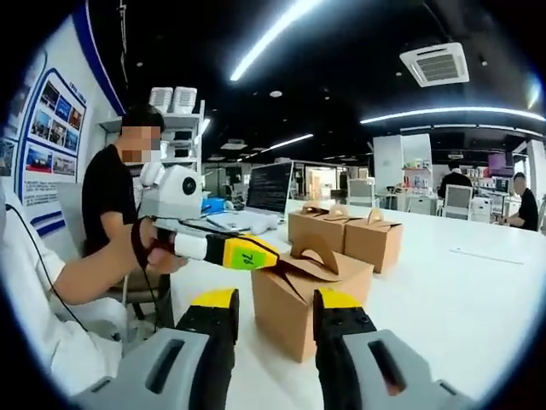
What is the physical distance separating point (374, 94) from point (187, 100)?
3.239 metres

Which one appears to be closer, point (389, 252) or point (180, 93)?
point (389, 252)

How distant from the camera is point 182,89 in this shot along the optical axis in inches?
69.59

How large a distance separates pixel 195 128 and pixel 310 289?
8.973ft

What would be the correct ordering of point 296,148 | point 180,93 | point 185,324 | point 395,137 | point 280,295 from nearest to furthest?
point 185,324 < point 280,295 < point 180,93 < point 395,137 < point 296,148

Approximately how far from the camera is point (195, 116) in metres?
1.853

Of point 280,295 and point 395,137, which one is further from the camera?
point 395,137

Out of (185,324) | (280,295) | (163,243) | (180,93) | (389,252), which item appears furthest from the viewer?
(180,93)

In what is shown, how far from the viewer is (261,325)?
0.184 metres

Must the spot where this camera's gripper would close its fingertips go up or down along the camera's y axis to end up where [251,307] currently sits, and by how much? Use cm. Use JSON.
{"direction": "down", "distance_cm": 8.7}

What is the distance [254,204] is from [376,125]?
4.769 meters

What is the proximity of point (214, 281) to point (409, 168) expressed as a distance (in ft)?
13.787

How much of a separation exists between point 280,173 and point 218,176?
5691 millimetres

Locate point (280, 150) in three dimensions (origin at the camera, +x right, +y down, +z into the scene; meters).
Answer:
(0.144, -1.846, 5.820)

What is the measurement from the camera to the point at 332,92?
282.5 cm

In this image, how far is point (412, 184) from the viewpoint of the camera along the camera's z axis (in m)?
3.032

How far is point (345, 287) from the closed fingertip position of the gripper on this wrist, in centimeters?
5.3

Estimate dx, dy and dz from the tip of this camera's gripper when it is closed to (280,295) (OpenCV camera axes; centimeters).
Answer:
(-0.8, 2.2, 1.4)

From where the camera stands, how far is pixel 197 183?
0.221m

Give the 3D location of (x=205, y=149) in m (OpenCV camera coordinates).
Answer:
(-2.466, -1.982, 5.703)

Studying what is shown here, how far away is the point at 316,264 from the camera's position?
166 mm

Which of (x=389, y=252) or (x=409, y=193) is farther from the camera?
(x=409, y=193)

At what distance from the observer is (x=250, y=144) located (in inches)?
227.11

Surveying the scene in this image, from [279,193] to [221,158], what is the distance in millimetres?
5724

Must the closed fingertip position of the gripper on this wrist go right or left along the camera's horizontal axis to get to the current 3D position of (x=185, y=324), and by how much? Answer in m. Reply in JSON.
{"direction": "left", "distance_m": 0.050}

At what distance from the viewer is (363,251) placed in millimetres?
316

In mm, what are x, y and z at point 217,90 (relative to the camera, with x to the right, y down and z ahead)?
(-1119, -2187, 2777)
